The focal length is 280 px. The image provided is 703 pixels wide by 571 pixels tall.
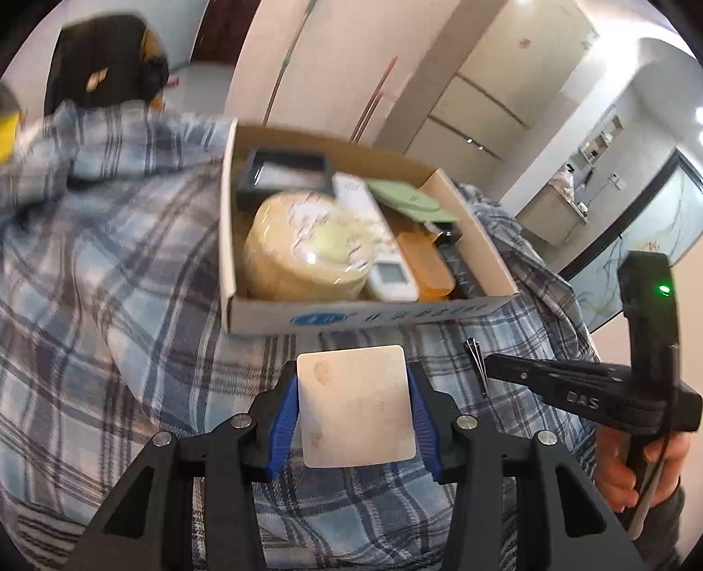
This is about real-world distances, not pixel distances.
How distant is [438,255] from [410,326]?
0.258 ft

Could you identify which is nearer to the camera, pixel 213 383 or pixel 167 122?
pixel 213 383

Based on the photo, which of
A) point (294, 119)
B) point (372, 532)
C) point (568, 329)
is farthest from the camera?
point (294, 119)

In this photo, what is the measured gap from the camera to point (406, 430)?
98mm

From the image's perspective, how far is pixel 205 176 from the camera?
0.655 feet

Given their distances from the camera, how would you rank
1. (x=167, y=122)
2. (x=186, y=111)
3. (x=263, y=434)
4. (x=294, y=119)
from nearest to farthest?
(x=263, y=434), (x=167, y=122), (x=294, y=119), (x=186, y=111)

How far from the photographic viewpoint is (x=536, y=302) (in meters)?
0.31

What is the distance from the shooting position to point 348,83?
1241 millimetres

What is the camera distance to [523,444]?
0.06m

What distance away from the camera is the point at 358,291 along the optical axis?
0.15 metres

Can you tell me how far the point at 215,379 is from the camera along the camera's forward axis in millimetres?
118

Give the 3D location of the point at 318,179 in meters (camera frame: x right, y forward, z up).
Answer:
(-0.027, 0.212, 0.086)

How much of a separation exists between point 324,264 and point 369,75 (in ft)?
5.19

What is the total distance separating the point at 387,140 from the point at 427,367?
1.50 meters

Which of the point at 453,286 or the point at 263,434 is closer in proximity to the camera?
the point at 263,434

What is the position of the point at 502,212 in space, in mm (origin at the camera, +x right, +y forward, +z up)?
(231, 373, 115)

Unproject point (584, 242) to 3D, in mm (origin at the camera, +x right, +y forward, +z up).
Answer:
(2064, 1806, 405)

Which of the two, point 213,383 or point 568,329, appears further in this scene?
point 568,329

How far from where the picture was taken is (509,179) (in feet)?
4.75

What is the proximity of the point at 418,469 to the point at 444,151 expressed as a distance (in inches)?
53.45

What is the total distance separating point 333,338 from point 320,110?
62.51 inches

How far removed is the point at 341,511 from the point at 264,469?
0.241 feet

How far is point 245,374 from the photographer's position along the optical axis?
0.13 meters
